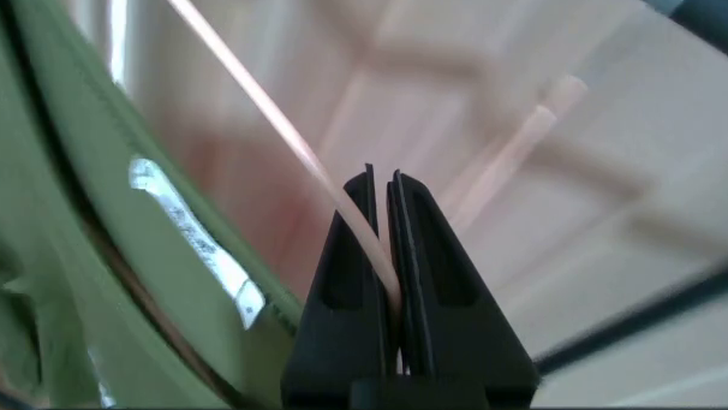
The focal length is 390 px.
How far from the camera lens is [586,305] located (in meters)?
0.644

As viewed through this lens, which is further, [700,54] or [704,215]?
[704,215]

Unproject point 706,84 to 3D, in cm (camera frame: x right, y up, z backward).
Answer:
(31.7, 11.1, -36.1)

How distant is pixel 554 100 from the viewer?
0.405 meters

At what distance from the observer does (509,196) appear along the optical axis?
1.647 ft

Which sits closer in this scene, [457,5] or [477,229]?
[457,5]

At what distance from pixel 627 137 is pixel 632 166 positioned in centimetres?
4.3

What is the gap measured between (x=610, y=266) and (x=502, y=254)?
156 mm

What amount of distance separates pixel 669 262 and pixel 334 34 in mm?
547

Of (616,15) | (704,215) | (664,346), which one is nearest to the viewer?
(616,15)

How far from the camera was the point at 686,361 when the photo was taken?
665mm

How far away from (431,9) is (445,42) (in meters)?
0.035

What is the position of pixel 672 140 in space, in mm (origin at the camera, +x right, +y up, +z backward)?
(322, 68, -407)

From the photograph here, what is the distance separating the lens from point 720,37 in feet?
1.087

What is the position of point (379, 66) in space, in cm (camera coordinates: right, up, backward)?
(1.7, 15.2, -42.8)

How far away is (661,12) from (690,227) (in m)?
0.305

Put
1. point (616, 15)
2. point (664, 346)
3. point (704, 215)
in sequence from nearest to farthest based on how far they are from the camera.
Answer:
point (616, 15)
point (704, 215)
point (664, 346)

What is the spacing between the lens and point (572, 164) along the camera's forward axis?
44.9cm

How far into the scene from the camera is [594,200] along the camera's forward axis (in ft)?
1.574

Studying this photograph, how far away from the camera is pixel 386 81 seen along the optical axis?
17.25 inches

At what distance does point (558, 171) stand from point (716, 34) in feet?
0.591

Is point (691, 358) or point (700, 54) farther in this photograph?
point (691, 358)

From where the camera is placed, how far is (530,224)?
0.524 metres
